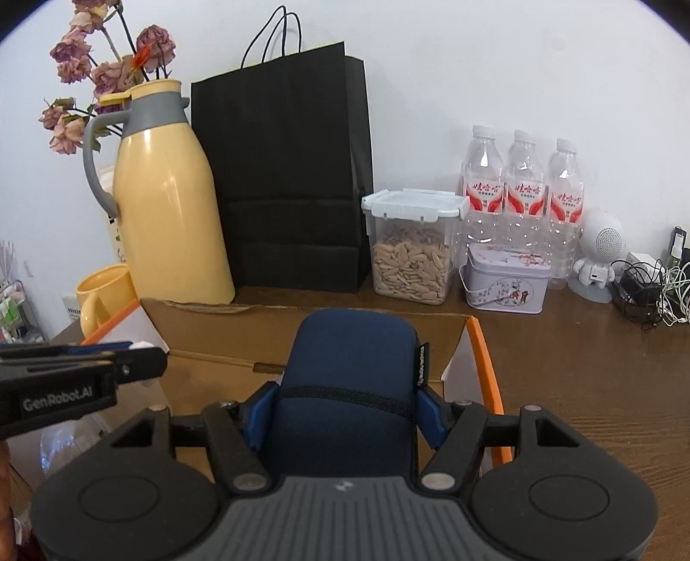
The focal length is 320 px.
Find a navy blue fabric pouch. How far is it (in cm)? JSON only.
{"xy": [343, 411], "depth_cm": 11.6}
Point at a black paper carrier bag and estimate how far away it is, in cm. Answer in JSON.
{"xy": [281, 129], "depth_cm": 35.8}
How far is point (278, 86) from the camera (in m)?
0.330
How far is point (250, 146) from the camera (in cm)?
38.2
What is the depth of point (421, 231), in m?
0.353
